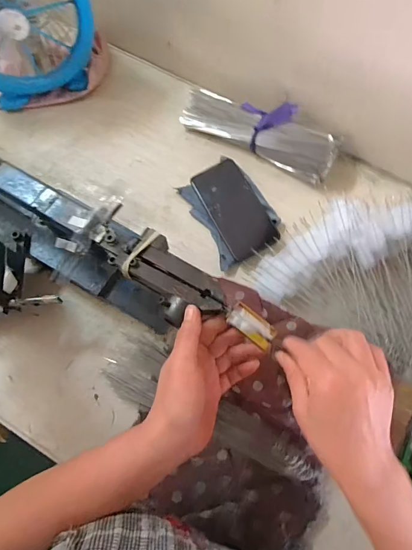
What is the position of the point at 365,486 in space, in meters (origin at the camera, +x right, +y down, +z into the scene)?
(0.120, 0.159, 0.265)

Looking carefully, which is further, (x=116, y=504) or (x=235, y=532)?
(x=235, y=532)

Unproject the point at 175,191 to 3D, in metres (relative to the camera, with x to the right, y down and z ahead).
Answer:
(-0.048, -0.134, 0.582)

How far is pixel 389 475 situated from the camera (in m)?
0.265

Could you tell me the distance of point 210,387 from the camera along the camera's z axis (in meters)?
0.350

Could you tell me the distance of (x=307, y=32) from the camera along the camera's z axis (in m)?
0.480

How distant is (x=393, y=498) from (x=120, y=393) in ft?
1.093

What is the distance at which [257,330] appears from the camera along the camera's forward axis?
0.353 meters

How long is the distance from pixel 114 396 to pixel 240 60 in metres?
0.545

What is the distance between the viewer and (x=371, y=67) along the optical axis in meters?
0.479

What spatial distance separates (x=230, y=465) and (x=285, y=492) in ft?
0.232

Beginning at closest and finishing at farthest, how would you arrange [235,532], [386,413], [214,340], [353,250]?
[386,413], [214,340], [235,532], [353,250]

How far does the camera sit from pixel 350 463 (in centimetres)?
27.1

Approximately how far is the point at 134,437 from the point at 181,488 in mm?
175

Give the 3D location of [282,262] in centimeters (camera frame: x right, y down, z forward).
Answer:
(10.5, -1.7, 49.2)

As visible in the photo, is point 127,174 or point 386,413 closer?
point 386,413

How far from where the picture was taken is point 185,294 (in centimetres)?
35.6

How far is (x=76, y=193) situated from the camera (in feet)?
1.935

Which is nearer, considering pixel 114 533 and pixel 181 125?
pixel 114 533

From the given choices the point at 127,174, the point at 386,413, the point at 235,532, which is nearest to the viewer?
the point at 386,413

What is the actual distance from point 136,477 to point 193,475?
0.173 metres

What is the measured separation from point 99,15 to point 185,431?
672mm

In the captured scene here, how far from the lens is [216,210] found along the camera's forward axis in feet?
1.832
